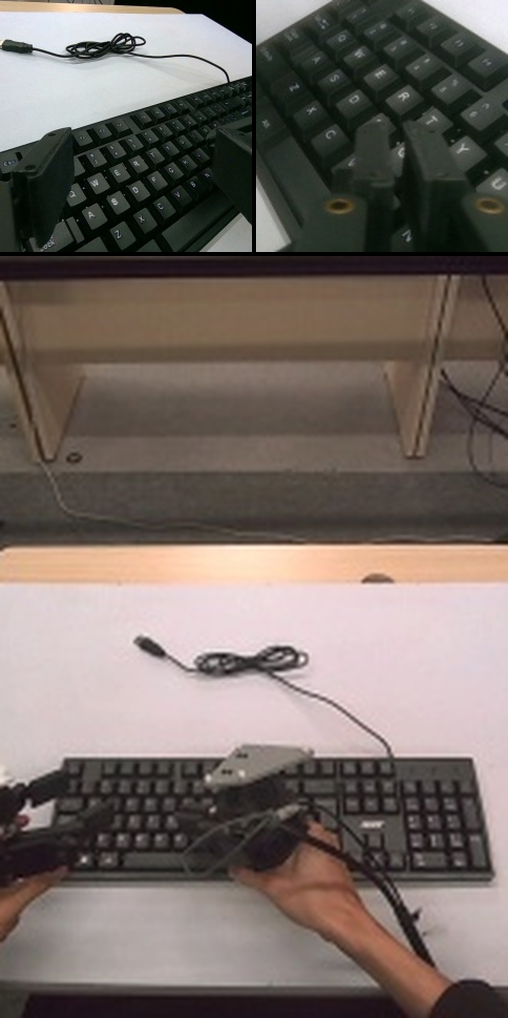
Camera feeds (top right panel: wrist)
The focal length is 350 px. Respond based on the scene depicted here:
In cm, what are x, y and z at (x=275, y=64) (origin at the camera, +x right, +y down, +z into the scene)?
(-5.8, -3.3, 18.5)

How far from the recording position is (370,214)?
73 millimetres

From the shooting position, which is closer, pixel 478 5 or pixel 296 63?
pixel 296 63

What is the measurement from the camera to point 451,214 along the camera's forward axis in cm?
7.5

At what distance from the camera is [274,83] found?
17.6 cm

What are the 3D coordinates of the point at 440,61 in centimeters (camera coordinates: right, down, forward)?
(2.8, -3.1, 16.8)

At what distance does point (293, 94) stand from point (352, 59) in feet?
0.11

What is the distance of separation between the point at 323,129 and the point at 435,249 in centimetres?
9.3

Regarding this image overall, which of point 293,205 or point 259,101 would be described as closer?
point 293,205

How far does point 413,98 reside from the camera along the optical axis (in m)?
0.15

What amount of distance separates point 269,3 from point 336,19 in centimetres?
8.1

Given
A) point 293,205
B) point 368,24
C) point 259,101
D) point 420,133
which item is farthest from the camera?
point 368,24

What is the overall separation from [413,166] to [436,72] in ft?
0.28

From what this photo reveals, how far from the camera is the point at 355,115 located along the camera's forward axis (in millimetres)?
155

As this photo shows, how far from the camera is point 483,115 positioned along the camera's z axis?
0.472 feet

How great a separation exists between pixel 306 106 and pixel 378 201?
0.10 meters

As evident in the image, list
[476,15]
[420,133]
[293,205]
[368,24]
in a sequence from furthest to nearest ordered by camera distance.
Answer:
[476,15] > [368,24] > [293,205] > [420,133]

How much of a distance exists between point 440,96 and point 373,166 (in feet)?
0.26

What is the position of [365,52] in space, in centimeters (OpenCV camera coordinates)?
(-0.9, -3.8, 17.7)

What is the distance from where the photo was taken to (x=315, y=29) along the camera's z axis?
0.642ft

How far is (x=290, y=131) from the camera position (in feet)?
0.53

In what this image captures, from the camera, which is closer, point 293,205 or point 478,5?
point 293,205

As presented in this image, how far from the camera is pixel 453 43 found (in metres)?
0.17
